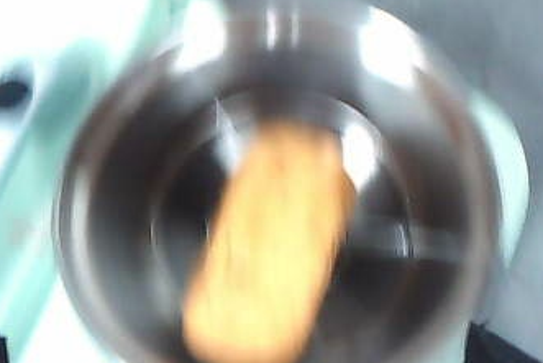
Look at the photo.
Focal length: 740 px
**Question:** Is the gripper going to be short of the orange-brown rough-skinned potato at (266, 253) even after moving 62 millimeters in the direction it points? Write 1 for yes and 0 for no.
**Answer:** 1

